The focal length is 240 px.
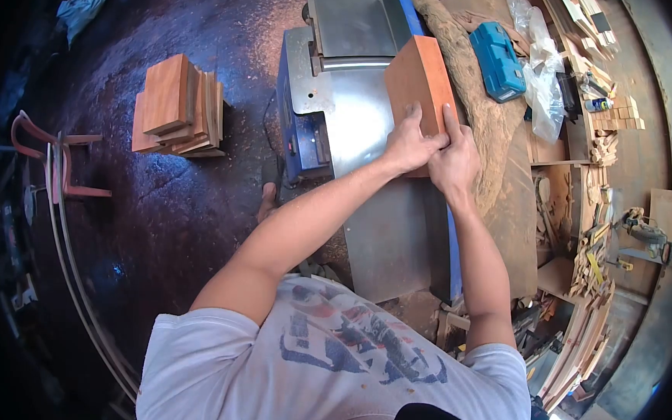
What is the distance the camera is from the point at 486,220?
1.36 metres

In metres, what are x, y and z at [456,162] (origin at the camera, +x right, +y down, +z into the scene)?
(0.183, -0.071, 0.321)

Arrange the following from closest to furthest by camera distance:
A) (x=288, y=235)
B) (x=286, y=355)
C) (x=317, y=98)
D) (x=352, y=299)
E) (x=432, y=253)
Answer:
(x=286, y=355)
(x=288, y=235)
(x=352, y=299)
(x=317, y=98)
(x=432, y=253)

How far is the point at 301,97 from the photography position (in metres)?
0.48

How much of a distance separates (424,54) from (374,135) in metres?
0.23

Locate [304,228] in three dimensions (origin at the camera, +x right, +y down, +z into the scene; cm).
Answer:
(-4.1, 2.4, 30.4)

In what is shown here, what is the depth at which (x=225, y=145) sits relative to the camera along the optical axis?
1196mm

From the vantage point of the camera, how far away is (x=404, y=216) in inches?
21.86

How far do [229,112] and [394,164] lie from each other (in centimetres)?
119.2

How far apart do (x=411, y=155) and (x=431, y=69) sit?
0.18 metres

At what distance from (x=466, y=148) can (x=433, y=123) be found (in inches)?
3.12

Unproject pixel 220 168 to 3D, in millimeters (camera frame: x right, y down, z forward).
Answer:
(-643, -222, 1189)

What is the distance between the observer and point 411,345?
0.25 meters

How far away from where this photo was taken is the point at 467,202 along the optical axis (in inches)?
12.78

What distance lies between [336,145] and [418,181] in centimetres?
21.9

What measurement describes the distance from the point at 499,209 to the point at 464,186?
1283mm

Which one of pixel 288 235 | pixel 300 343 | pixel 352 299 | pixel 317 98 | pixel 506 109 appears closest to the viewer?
pixel 300 343

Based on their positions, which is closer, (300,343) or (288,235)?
(300,343)

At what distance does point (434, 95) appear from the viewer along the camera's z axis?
0.35 meters

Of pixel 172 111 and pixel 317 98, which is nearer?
pixel 317 98

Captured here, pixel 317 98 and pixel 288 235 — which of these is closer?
pixel 288 235

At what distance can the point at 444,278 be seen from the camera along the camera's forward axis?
52.0 cm

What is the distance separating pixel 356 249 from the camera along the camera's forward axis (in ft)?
1.78
